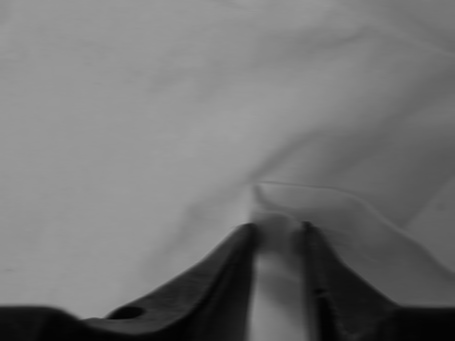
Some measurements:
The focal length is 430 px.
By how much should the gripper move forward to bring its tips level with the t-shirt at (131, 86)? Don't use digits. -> three centimetres
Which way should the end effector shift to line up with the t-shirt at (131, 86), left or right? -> left
